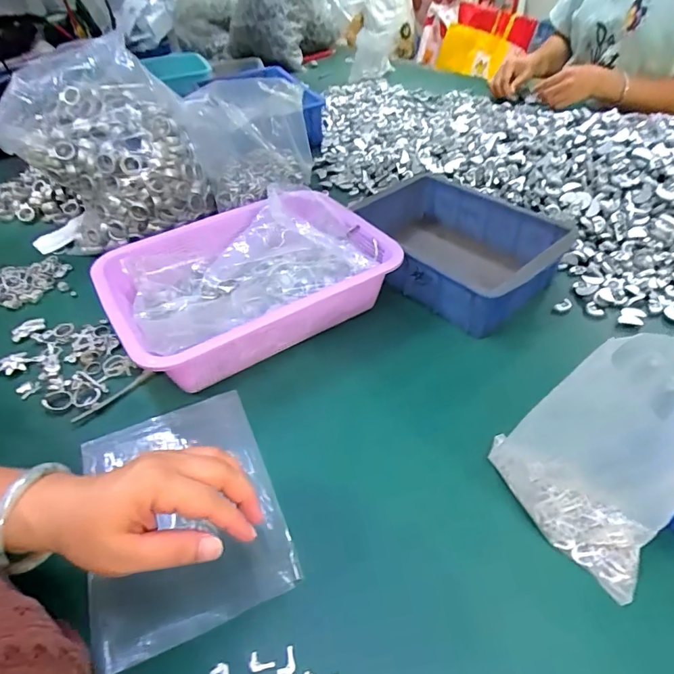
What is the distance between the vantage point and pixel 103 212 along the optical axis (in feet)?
2.043

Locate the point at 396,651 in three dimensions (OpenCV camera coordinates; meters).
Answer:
(0.039, 0.210, 0.304)

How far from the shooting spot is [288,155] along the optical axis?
69.0 centimetres

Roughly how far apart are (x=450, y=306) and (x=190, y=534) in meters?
0.356

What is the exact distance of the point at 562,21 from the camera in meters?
1.071

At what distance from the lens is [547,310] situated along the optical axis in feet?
1.752

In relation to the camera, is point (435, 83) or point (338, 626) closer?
point (338, 626)

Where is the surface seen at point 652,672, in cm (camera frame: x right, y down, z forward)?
(20.1, 21.3, 28.9)

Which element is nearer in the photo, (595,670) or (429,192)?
(595,670)

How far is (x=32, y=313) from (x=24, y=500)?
36.6 cm

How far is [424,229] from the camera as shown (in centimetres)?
66.8

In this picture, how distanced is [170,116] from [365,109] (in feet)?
1.730

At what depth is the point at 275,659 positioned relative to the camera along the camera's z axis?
30.1 centimetres

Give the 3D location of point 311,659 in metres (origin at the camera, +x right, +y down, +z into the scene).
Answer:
(-0.017, 0.213, 0.300)

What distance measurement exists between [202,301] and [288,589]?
1.050 feet

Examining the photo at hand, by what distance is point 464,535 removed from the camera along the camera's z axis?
0.357 meters

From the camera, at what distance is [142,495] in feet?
0.901

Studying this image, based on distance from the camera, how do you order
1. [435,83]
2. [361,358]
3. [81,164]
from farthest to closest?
[435,83], [81,164], [361,358]

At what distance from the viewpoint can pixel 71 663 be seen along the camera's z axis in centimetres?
24.3

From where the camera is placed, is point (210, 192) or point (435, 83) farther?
point (435, 83)

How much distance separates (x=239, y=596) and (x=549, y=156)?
66.9cm

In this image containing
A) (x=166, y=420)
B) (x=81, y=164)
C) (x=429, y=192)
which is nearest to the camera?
(x=166, y=420)

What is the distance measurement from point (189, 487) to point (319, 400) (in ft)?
0.655
